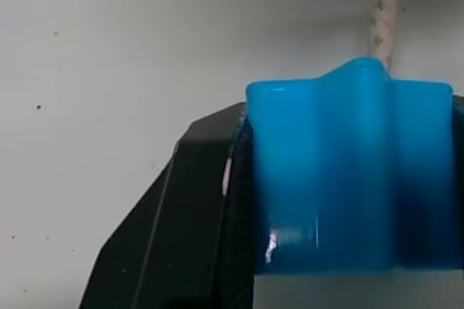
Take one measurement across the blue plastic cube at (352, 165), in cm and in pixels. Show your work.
Real size ≈ 2.9 cm
Edges: (347, 63), (358, 272)
Apparent size = √((358 − 347)² + (272 − 63)²) = 209 px
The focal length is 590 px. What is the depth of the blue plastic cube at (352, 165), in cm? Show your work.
Depth = focal length × real size ÷ apparent size = 590 × 2.9 ÷ 209 = 8.2 cm
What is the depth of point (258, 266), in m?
0.08
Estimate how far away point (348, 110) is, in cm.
8.4
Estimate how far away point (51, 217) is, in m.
0.10
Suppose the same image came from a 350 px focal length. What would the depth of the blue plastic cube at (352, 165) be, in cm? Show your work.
Depth = focal length × real size ÷ apparent size = 350 × 2.9 ÷ 209 = 4.9 cm
